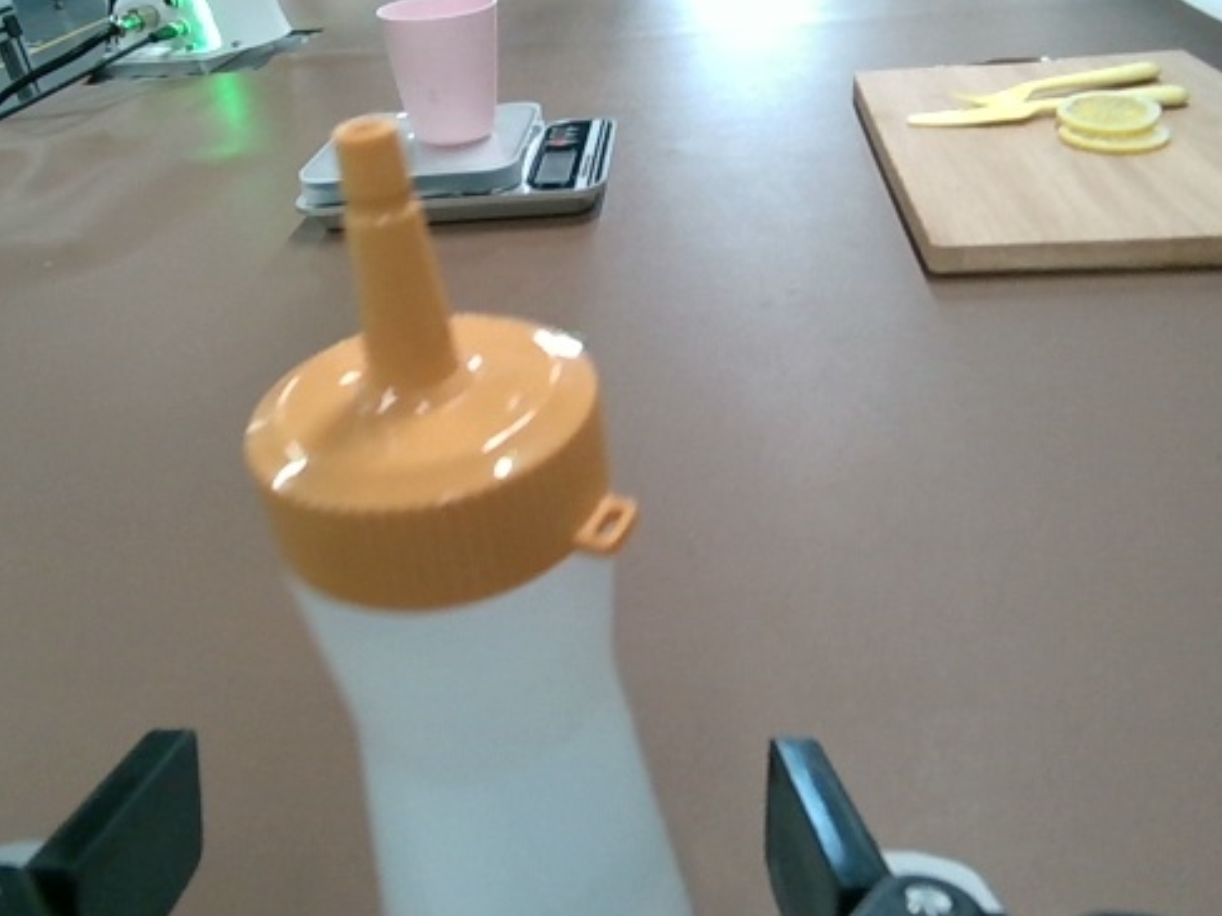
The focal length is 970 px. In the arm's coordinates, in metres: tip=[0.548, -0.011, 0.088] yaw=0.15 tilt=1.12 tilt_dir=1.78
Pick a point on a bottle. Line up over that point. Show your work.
Bottle: pixel (485, 801)
Going straight down, the gripper lands at: (492, 756)
Offset right in the picture ≈ -0.002 m
Offset up in the picture ≈ -0.005 m
Picture right, in the arm's axes = (cos(yaw), sin(yaw)) = (cos(0.15), sin(0.15)) = (0.989, 0.149)
Picture up, in the arm's axes = (-sin(yaw), cos(yaw)) = (-0.149, 0.989)
Move = offset right × picture right + offset up × picture up = -0.002 × (0.989, 0.149) + (-0.005) × (-0.149, 0.989) = (-0.001, -0.005) m
New position = tip + move = (0.548, -0.011) + (-0.001, -0.005) = (0.547, -0.016) m
Distance to move = √((-0.001)² + (-0.005)²) = 0.005 m
Lined up before moving (within 0.02 m)? 0.005 < 0.02, so yes
